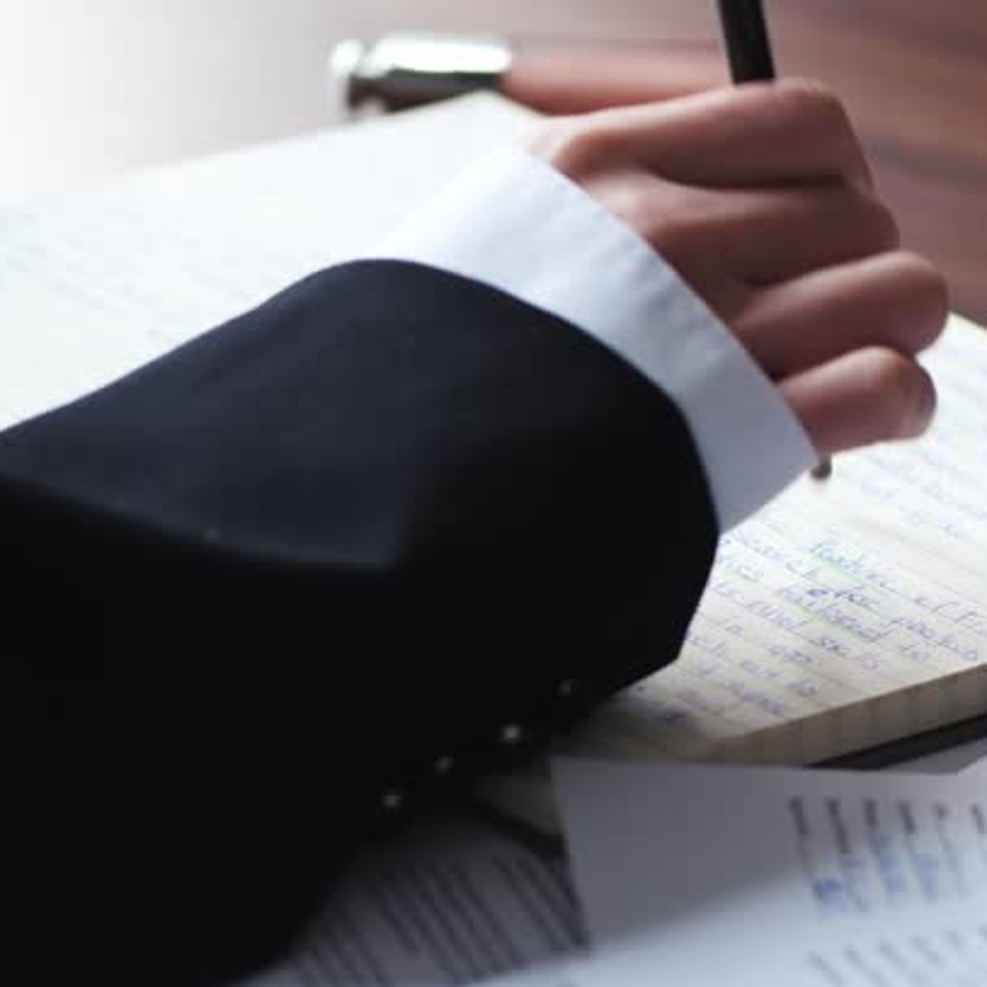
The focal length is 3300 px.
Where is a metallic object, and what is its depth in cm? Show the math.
Pixel: (413, 69)
Edges: (331, 81), (510, 56)
Size in pixels = sqrt((510 - 331)^2 + (81 - 56)^2) = 181 px
Actual size ≈ 5.4 cm
Distance = focal length * actual size / size in pixels = 3300 * 5.4 / 181 = 98.5 cm
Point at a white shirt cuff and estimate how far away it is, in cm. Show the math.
Pixel: (617, 311)
Edges: (461, 180), (801, 471)
Size in pixels = sqrt((801 - 461)^2 + (471 - 180)^2) = 448 px
Actual size ≈ 8.6 cm
Distance = focal length * actual size / size in pixels = 3300 * 8.6 / 448 = 63.3 cm
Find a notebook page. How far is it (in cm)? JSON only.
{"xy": [105, 263], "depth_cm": 78.9}
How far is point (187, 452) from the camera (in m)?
0.619
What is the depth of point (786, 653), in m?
0.656
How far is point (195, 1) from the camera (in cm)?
108.8
